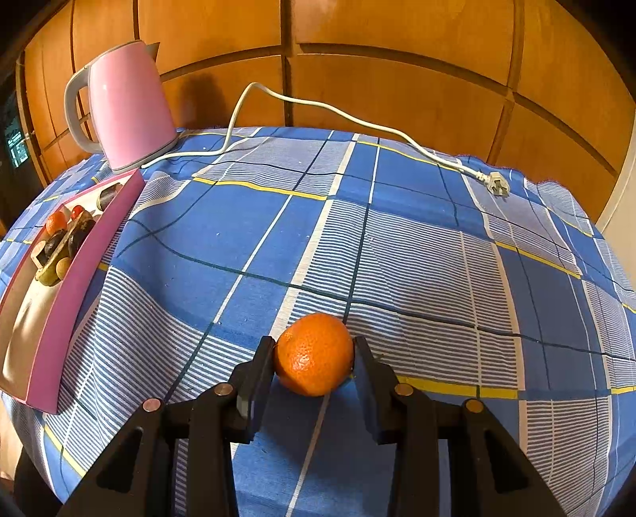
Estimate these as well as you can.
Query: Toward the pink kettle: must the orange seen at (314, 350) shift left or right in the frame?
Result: Left.
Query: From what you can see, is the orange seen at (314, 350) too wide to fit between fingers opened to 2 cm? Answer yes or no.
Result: Yes.
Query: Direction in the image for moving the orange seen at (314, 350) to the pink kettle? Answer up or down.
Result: Up.
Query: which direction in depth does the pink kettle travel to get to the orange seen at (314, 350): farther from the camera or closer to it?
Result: Closer.
